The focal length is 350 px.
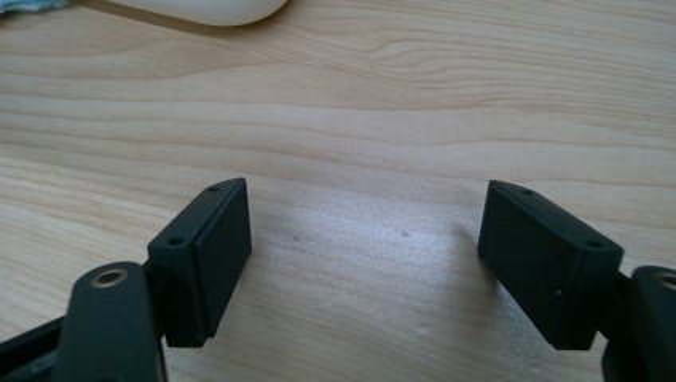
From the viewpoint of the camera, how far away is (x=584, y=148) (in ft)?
0.405

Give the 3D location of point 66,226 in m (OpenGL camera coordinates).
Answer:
(-0.085, -0.011, -0.107)

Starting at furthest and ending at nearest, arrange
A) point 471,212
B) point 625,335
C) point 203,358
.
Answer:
point 471,212, point 203,358, point 625,335

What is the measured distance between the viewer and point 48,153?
4.72 inches

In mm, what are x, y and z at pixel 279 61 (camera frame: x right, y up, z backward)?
(-24, 53, -142)

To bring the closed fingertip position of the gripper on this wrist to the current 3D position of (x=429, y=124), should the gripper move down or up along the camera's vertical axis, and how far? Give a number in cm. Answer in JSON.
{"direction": "up", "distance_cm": 3.1}

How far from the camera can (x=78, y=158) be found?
0.119 metres

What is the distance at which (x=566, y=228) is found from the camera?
6.7 cm

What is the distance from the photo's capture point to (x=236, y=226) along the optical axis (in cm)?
8.4

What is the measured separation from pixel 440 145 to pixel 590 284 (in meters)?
0.070

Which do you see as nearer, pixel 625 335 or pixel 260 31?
pixel 625 335

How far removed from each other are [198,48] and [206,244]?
11.0 cm

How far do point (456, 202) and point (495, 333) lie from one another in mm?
40

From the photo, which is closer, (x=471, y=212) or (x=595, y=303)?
(x=595, y=303)

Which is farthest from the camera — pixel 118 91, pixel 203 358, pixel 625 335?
pixel 118 91

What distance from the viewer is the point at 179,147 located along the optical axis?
0.122 m

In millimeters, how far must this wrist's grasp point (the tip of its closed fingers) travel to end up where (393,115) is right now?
40

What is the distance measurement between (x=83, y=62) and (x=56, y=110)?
0.084 ft

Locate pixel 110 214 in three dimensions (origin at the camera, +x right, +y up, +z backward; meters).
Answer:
(-0.072, -0.007, -0.109)

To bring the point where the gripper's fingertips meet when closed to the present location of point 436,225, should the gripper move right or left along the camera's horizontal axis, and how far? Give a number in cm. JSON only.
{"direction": "right", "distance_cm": 2.2}

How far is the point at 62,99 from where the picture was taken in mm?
132

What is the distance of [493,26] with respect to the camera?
0.505ft

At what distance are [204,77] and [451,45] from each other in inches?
4.09

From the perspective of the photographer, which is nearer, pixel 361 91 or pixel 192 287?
pixel 192 287

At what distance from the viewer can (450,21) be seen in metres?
0.155

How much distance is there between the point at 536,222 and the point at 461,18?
0.398 ft

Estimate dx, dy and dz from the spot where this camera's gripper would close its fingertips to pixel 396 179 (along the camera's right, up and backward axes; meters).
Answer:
(0.011, 0.010, -0.004)
